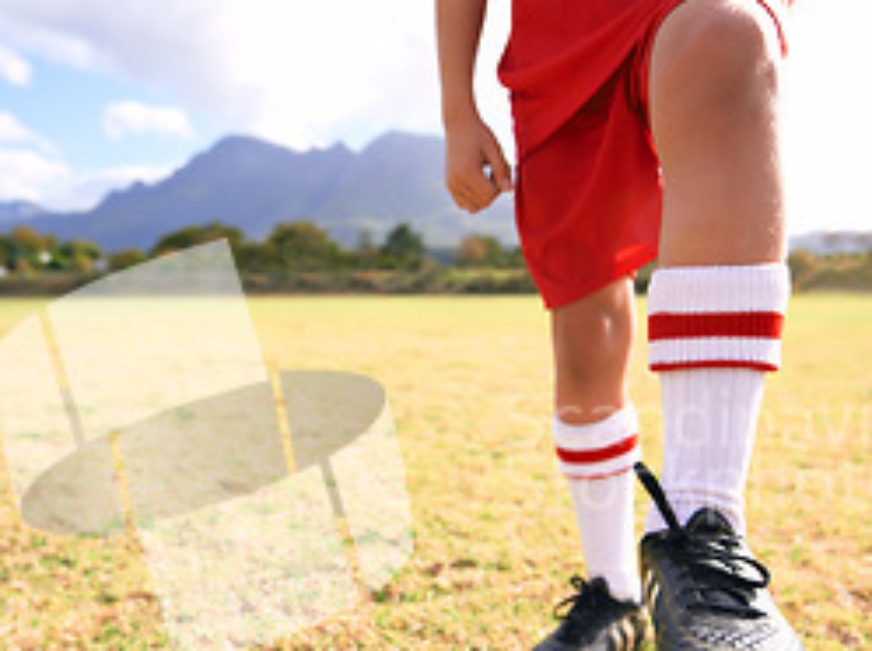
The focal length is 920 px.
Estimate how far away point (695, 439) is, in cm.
62.0
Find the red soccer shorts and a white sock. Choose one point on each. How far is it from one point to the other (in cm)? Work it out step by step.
Red soccer shorts: pixel (600, 180), depth ≈ 78.0 cm
White sock: pixel (712, 379), depth ≈ 60.5 cm
Difference in the image plane ≈ 18.1 cm
Depth difference = 78.0 − 60.5 = 17.5 cm
Distance = √(difference in the image plane² + depth difference²) = √(18.1² + 17.5²) = 25.2 cm
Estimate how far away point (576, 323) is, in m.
0.863
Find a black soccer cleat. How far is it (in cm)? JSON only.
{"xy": [716, 617], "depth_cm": 55.0}
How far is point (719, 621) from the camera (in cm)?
54.8
